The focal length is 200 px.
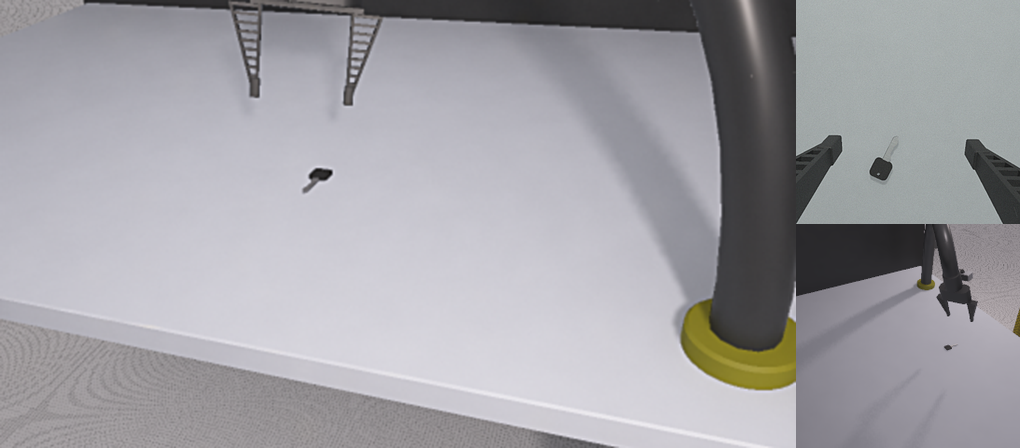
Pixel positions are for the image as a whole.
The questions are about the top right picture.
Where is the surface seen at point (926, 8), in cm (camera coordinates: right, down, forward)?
(2.4, -13.4, 26.0)

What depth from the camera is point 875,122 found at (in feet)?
0.823

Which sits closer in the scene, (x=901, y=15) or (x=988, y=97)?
(x=901, y=15)

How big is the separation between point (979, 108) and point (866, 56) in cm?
16.4

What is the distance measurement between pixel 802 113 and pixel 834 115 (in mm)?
36

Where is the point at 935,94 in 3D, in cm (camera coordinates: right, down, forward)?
(3.6, -2.3, 26.4)

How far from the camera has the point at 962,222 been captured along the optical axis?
27.5cm

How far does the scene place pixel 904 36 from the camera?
0.255 metres

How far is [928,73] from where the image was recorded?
0.262 m

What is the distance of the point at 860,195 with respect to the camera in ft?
0.818

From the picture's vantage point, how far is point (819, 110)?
0.783 ft

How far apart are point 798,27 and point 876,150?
0.173 m

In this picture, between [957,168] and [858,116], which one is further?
[957,168]

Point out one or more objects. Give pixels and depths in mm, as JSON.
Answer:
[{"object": "key", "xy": [883, 163], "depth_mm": 250}]

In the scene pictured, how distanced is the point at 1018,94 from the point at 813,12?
288mm

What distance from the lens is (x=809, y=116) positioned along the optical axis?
0.237 m

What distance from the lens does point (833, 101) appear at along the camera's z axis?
24.1 cm
